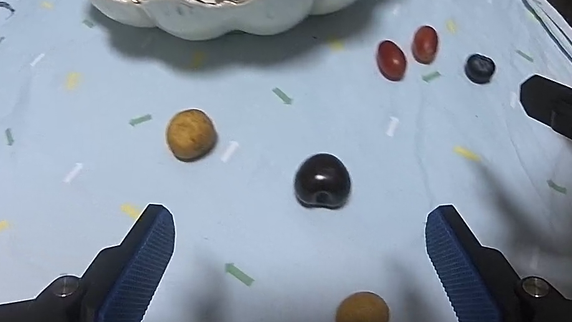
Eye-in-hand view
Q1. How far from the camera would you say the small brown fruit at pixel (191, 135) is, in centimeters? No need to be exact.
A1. The depth is 20 centimeters.

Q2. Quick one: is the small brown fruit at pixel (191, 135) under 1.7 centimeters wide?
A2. no

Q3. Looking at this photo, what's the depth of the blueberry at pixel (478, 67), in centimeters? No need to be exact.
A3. Looks like 24 centimeters.

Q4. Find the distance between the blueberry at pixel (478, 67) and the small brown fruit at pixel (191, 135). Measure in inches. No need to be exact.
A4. It's about 8 inches.

